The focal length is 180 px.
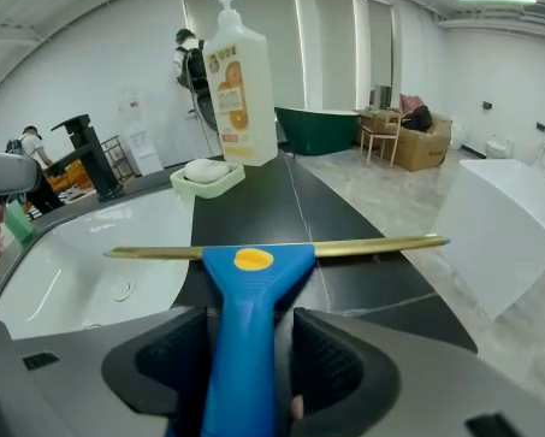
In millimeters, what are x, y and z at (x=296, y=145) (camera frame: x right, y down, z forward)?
(365, -1070, 2568)

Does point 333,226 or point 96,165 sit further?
point 96,165

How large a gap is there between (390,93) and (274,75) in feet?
8.083

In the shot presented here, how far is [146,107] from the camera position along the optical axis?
2044 mm

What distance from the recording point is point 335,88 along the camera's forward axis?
8.950 feet

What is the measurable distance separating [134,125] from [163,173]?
7.723 ft

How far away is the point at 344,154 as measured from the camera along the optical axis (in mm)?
2548

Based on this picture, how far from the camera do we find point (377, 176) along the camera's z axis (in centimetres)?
197.8

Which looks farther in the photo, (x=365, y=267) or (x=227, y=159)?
(x=227, y=159)

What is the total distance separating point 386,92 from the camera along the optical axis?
2.994 metres

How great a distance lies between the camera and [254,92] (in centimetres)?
23.3

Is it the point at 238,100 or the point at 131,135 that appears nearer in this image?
the point at 238,100

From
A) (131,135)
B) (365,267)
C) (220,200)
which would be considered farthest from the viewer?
(131,135)

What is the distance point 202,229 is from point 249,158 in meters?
0.162

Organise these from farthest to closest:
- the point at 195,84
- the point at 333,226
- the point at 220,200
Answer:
the point at 195,84, the point at 220,200, the point at 333,226

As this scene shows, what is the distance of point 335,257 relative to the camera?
128 mm

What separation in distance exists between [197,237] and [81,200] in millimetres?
446

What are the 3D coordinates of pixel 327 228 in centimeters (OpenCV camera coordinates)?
(5.5, 0.9, 17.8)

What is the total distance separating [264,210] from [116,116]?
3268 millimetres

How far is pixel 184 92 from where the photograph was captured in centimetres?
211.7

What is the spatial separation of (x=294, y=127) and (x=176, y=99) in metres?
1.750

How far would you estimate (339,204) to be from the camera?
0.207 m

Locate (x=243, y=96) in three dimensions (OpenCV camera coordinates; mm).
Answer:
(-38, -177, 234)
